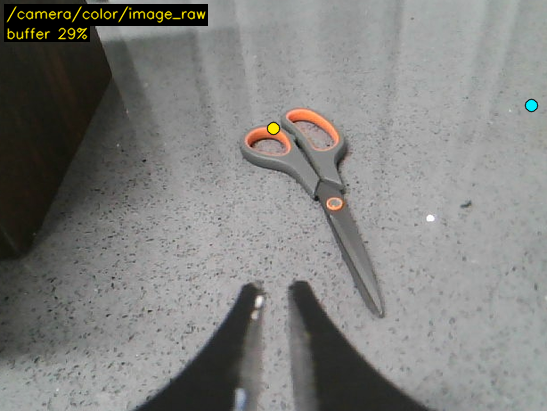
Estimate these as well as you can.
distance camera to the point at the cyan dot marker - 0.365 m
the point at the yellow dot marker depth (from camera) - 0.353 m
